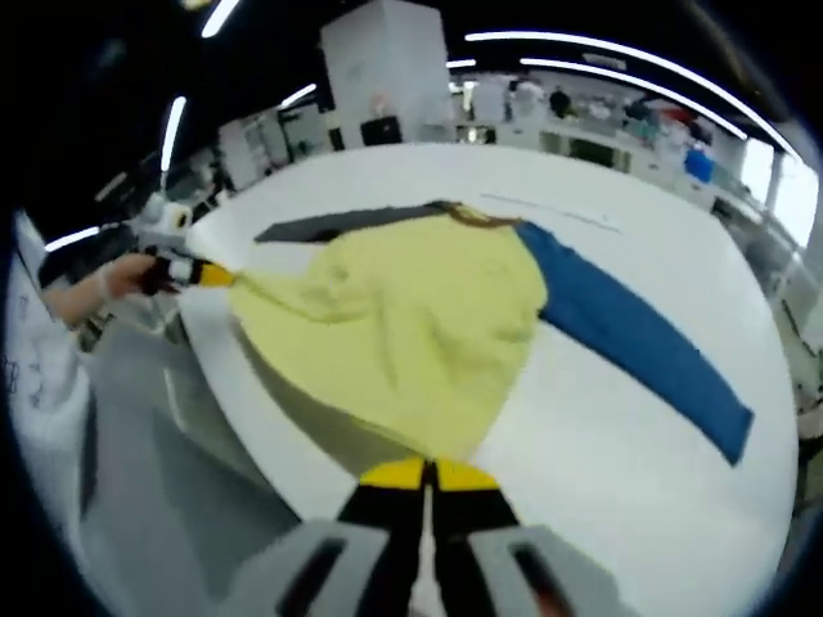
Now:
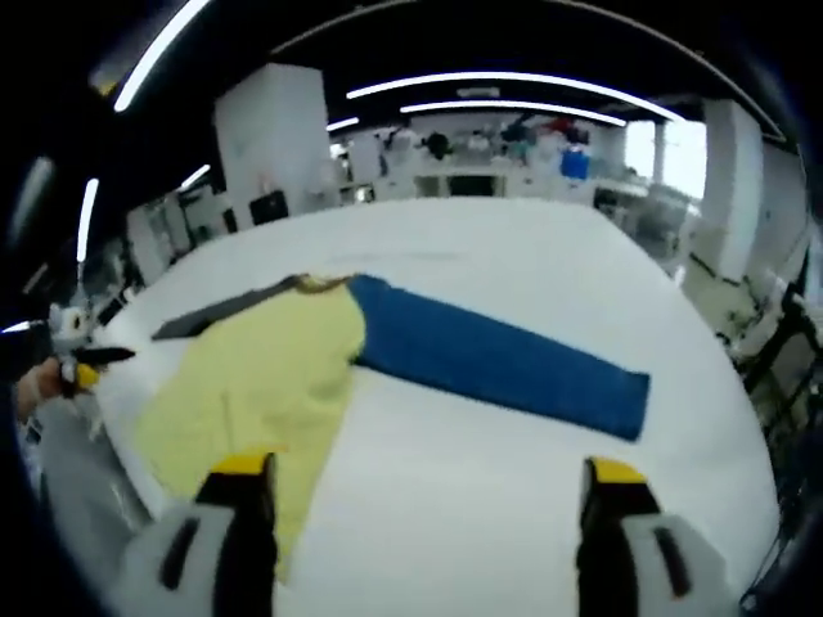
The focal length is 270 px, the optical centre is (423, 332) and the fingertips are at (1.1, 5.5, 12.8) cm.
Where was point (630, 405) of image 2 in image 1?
[737, 432]
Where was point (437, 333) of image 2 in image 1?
[611, 306]
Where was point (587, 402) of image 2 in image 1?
[710, 416]
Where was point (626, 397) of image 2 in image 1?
[736, 425]
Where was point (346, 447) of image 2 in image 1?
[527, 398]
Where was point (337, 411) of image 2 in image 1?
[515, 355]
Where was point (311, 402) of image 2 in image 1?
[487, 340]
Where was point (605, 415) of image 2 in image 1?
[720, 433]
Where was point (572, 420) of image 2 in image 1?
[702, 430]
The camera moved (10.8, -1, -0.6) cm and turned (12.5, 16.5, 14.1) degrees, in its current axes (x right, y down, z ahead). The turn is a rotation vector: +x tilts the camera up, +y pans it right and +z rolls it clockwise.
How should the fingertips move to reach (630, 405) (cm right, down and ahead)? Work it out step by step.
Same point in image 1: (737, 432)
Lens distortion: too large to triangulate
Depth ≈ 18.6 cm
Right of the camera ≈ 18.9 cm
Down from the camera ≈ 6.7 cm
From the fingertips = (right, down, depth) - fingertips = (18.9, 6.7, 18.6) - (1.1, 5.5, 12.8) = (17.8, 1.2, 5.8) cm
If I closed now, would that point be between the fingertips? no
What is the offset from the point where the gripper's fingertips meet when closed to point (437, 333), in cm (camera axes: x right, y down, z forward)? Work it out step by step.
Same point in image 1: (611, 306)
Lens distortion: too large to triangulate
Depth ≈ 31.1 cm
Right of the camera = (x - centre x) × depth / focal length = (437 - 423) × 31.1 / 270 = 1.6 cm
Down from the camera = (y - centre y) × depth / focal length = (333 - 332) × 31.1 / 270 = 0.1 cm
From the fingertips = (right, down, depth) - fingertips = (1.6, 0.1, 31.1) - (1.1, 5.5, 12.8) = (0.5, -5.4, 18.3) cm
If I closed now, would that point be between the fingertips? no
